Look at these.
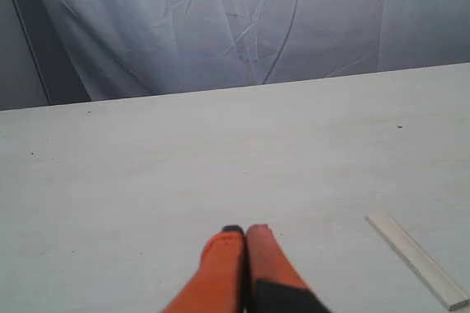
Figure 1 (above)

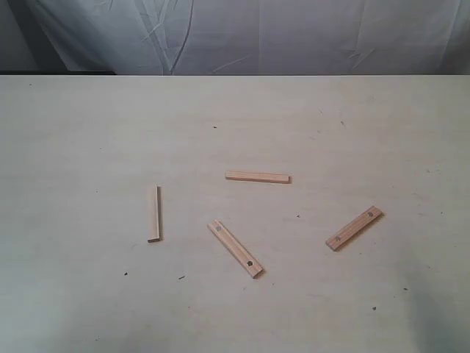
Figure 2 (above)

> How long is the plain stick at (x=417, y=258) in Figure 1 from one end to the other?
11.2 centimetres.
